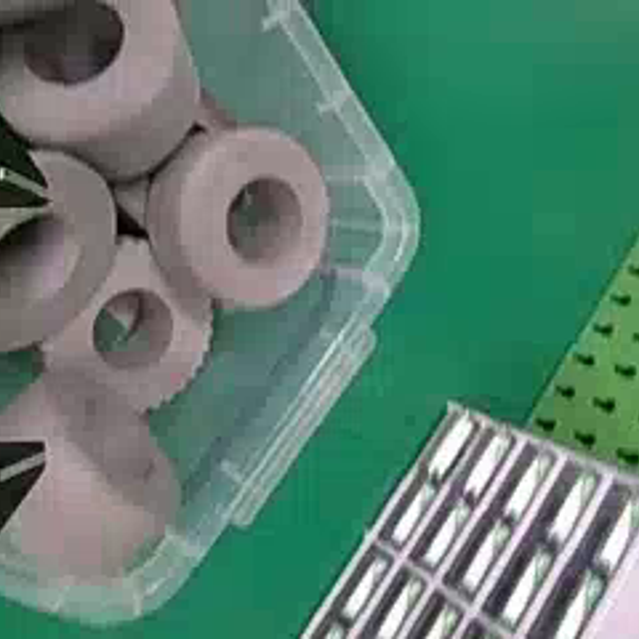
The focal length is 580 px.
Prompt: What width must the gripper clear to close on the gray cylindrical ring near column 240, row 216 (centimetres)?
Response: 10.3

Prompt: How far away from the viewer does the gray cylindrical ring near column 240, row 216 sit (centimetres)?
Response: 35.7

